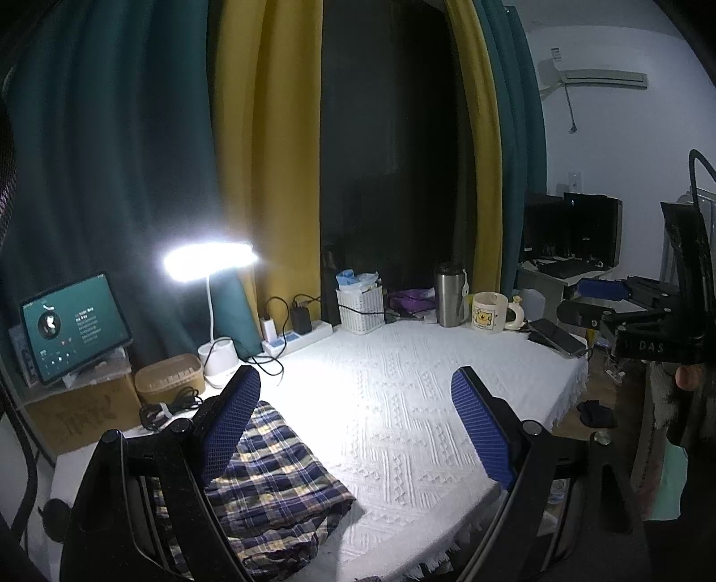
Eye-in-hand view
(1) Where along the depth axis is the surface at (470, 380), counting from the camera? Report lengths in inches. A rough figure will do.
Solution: 4in
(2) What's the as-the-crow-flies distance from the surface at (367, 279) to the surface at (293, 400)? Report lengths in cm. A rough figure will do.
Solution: 35cm
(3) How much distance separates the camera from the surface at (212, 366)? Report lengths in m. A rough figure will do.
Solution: 0.54m
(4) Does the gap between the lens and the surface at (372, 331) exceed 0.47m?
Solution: yes
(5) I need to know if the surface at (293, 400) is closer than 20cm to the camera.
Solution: no
